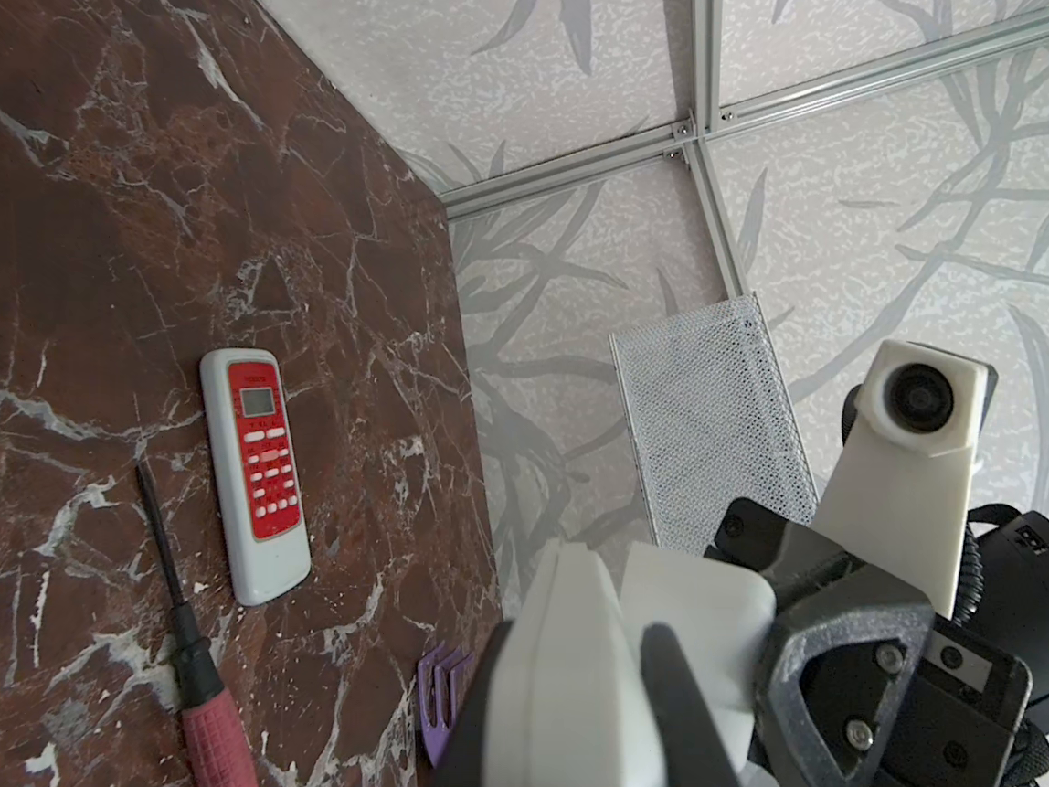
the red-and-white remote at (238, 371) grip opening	1.8 inches
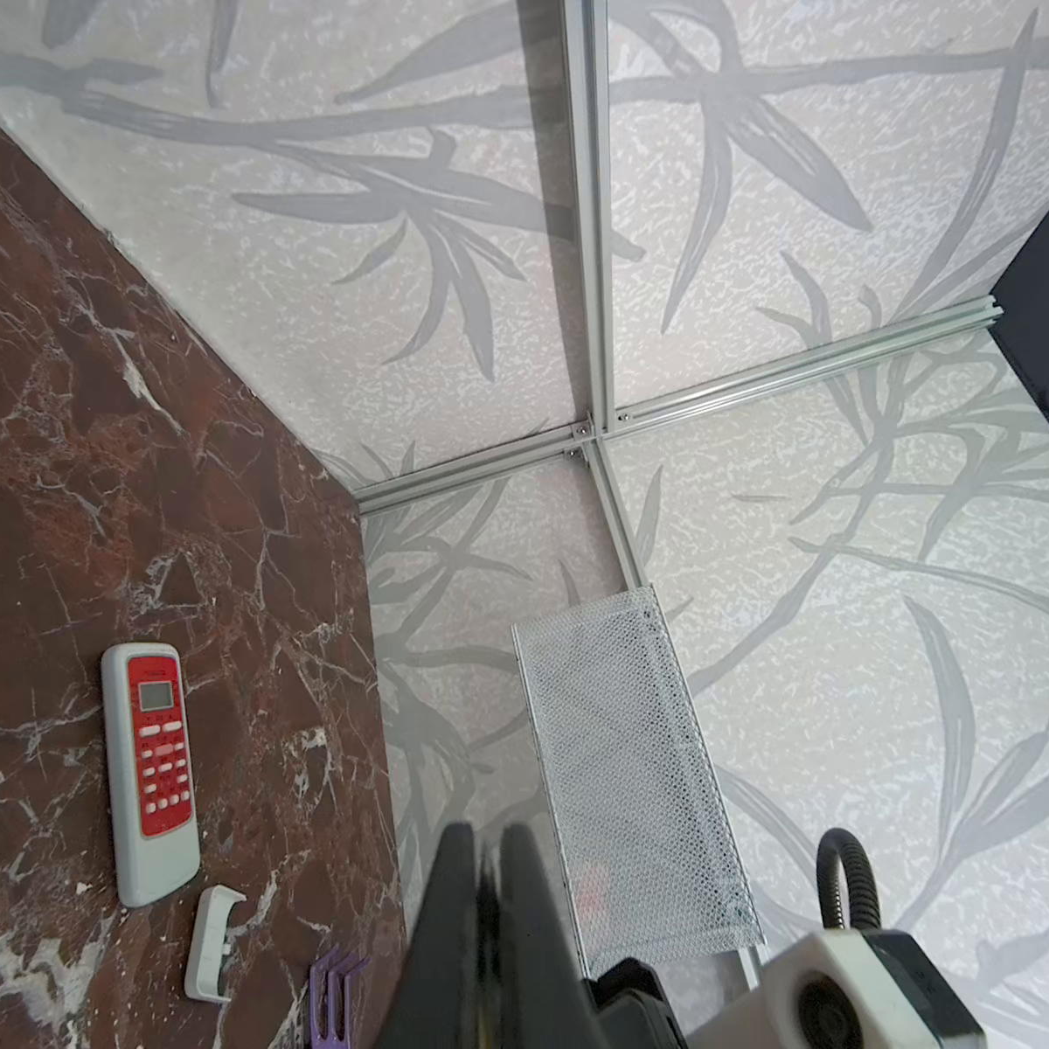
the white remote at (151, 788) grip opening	1.9 inches
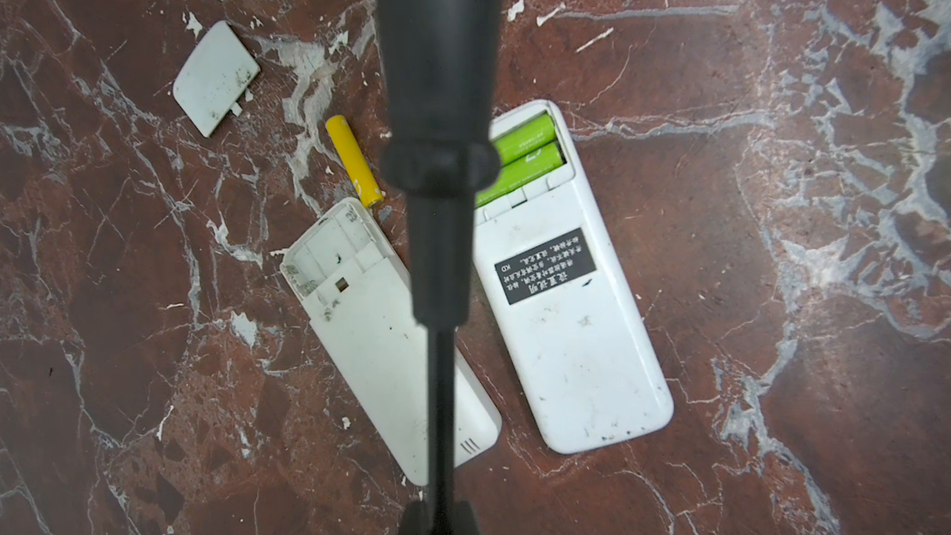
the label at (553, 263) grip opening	0.7 inches
